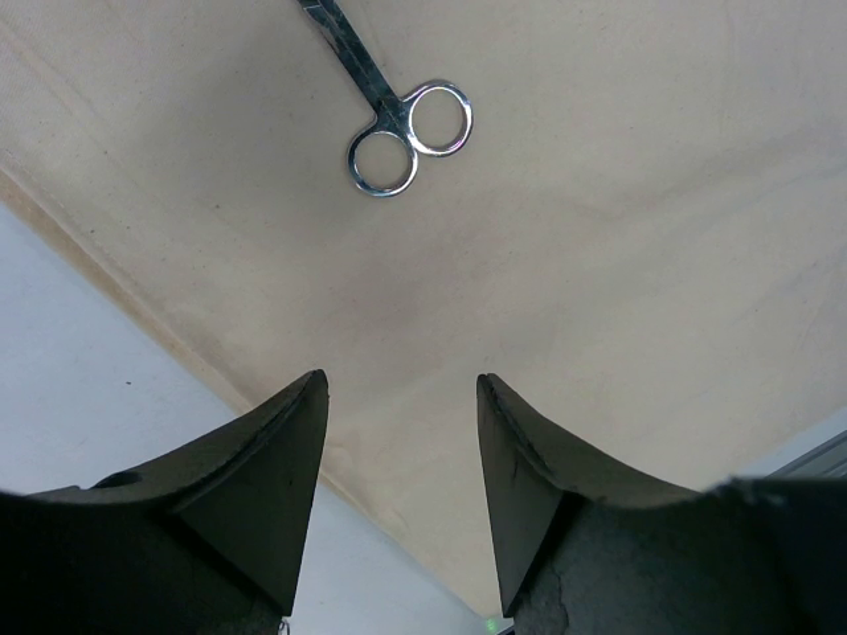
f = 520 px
Prompt: How much reach is still needed along the approach axis to get level with the cloth at column 625, row 250? (in metres)
Response: 0.107 meters in the pointing direction.

Prompt: Right or left: which way to slide the gripper toward the cloth at column 625, row 250?
Response: Right, that's it.

